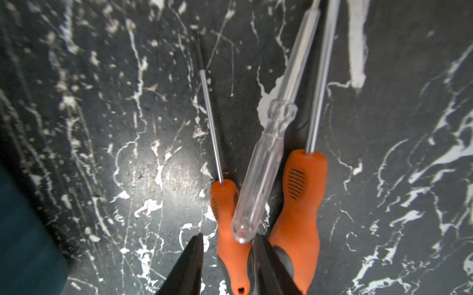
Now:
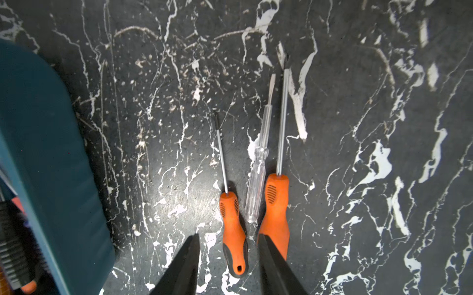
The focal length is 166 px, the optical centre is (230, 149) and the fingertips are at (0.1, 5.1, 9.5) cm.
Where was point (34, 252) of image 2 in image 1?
out of view
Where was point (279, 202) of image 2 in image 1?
[309, 198]
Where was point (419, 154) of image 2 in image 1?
out of view
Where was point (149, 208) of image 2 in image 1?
[105, 205]
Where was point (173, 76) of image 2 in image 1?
out of view
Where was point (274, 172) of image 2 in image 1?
[302, 148]
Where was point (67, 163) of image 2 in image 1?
out of view
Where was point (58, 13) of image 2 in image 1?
out of view
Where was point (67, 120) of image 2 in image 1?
out of view
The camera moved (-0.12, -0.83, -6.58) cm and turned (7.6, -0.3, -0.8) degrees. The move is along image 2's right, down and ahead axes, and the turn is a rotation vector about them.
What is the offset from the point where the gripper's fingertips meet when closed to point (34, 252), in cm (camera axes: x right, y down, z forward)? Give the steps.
Match in image 1: out of view, so can't triangulate
Depth ≈ 16.4 cm
Right of the camera ≈ -19.5 cm
Down from the camera ≈ 9.6 cm
From the fingertips = (right, down, depth) - fingertips = (-19.5, 9.6, 16.4) - (0.1, 5.1, 9.5) = (-19.6, 4.5, 6.9) cm
Would closing now pinch that exact spot? no
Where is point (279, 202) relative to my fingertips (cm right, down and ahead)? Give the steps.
Match in image 1: (309, 198)
Lens distortion: small
Without the rotation = (309, 198) rotated by (-7.6, 0.3, 0.8) degrees = (313, 224)
Disparity in x = 313 - 279 = 34 px
Pixels from centre = 313 - 230 = 83 px
Depth = (focal length × move right - pixels from centre × move ahead) / disparity = (166 × (-0.12) - 83 × (-6.58)) / 34 = (-19.92 - (-546.14)) / 34 = 526.22 / 34 = 15.5 cm
Right of the camera ≈ 4.7 cm
Down from the camera ≈ 4.7 cm
From the fingertips = (right, down, depth) - fingertips = (4.7, 4.7, 15.5) - (0.1, 5.1, 9.5) = (4.6, -0.4, 6.0) cm
Would closing now pinch that exact spot? no
